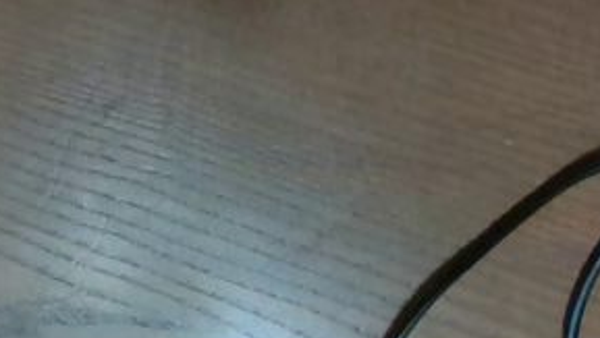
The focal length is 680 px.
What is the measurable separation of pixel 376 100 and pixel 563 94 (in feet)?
0.190

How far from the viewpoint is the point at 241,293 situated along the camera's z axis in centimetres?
24.9

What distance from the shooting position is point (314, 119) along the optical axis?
236mm

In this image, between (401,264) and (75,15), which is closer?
(75,15)

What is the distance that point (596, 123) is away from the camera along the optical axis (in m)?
0.242

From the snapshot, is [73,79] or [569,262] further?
[569,262]

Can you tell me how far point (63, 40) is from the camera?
0.225 meters

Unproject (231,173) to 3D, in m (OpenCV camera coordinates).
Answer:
(-0.025, 0.001, 0.239)

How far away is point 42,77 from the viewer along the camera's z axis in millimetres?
227

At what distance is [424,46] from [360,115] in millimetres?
29

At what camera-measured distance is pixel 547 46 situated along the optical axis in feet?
0.775

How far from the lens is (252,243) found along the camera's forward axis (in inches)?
9.65

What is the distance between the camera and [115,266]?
0.801 feet

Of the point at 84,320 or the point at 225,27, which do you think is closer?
the point at 225,27

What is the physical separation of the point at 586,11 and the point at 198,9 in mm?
120

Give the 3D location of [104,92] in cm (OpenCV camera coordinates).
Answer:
(-6.8, -2.7, 23.0)

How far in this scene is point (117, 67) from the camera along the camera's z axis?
8.99 inches

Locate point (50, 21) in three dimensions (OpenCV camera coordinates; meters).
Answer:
(-0.085, -0.051, 0.224)

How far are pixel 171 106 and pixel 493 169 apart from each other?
11.0 centimetres

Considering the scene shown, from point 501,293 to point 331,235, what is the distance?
0.208 ft

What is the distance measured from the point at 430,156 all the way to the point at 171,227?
9.2cm
